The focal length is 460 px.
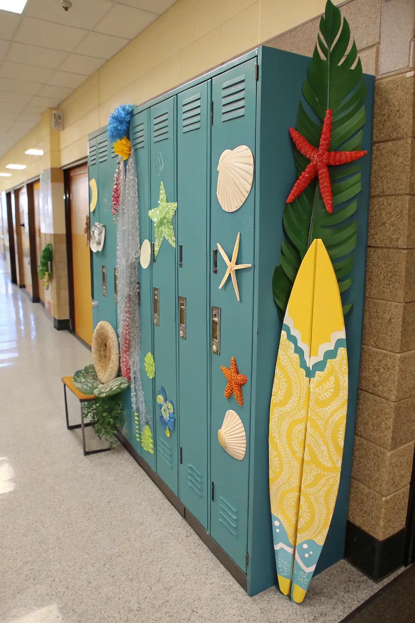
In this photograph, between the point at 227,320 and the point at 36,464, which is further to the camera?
the point at 36,464

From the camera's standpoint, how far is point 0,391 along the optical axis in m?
4.57

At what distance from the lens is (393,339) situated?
6.57ft

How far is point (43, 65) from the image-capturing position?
15.5 feet

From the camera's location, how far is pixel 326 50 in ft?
5.96

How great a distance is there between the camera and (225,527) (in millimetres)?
2213

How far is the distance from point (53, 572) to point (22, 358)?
372 centimetres

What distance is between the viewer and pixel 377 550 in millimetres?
2166

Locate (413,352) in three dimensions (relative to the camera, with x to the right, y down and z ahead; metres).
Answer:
(0.93, 0.18, 2.04)

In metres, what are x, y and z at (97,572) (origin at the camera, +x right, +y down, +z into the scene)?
(-0.55, 1.29, 2.26)

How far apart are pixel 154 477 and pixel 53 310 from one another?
191 inches

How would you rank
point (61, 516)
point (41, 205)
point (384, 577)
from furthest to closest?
point (41, 205)
point (61, 516)
point (384, 577)

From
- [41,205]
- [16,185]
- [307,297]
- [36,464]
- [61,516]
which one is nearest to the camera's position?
[307,297]

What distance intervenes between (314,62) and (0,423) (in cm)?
360

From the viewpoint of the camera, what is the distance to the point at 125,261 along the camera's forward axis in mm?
3033

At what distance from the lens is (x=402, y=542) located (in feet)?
7.37

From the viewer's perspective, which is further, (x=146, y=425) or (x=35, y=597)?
(x=146, y=425)

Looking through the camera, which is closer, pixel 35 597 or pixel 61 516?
pixel 35 597

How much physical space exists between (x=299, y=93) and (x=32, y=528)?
262cm

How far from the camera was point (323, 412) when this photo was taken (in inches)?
75.5

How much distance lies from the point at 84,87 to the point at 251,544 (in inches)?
208

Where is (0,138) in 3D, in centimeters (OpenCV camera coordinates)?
(-419, -349, 921)

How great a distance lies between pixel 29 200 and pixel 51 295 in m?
2.37
